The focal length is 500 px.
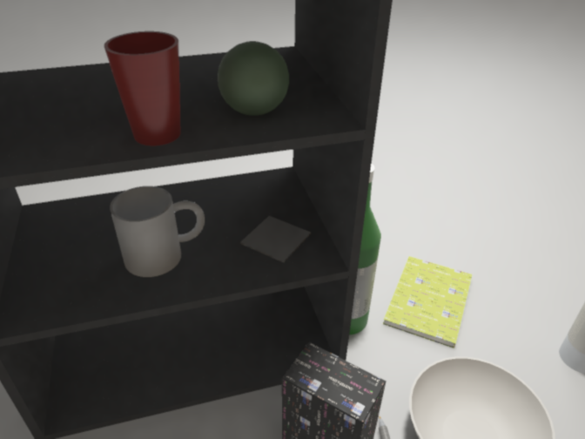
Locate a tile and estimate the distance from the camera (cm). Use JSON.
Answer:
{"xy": [276, 239], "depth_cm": 67.9}

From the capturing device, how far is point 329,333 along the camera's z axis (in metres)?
0.776

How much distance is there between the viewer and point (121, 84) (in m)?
0.441

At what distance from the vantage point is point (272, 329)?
2.669 feet

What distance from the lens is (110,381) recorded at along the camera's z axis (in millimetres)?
733

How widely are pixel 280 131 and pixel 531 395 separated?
0.501 meters

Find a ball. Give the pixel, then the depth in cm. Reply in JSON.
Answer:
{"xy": [252, 77], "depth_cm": 48.3}

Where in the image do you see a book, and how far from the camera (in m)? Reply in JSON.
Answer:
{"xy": [429, 301], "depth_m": 0.865}

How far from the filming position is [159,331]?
0.807 meters

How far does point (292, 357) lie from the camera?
2.529ft

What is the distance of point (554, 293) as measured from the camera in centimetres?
90.4

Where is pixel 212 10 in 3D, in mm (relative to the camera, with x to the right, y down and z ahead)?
(-366, -957, 2280)

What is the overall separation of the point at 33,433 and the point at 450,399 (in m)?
0.575

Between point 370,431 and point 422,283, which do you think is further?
point 422,283

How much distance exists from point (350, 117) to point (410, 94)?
1.123 m

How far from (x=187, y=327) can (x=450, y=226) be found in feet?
1.908

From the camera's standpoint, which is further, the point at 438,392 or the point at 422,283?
the point at 422,283

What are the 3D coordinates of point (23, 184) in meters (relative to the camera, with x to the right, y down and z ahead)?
(-0.241, -0.032, 0.444)

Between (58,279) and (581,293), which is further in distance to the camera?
(581,293)

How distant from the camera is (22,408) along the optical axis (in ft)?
2.034
